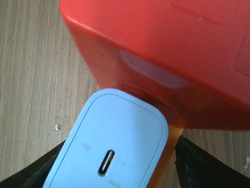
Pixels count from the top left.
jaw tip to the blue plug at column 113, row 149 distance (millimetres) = 41
